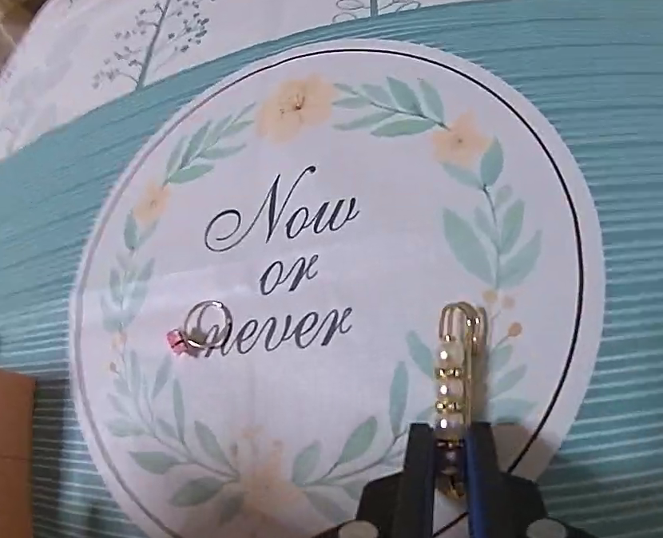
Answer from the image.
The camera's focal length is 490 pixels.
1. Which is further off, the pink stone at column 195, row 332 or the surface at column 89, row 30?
The surface at column 89, row 30 sits farther back.
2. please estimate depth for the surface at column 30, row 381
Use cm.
I'd say 18.6 cm.
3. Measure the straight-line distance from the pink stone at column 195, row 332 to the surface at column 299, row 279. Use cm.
approx 4.2 cm
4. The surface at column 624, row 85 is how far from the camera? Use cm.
Estimated at 14.4 cm.
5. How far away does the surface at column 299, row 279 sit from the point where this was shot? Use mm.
I'd estimate 157 mm.
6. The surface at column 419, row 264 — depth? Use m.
The depth is 0.145 m.
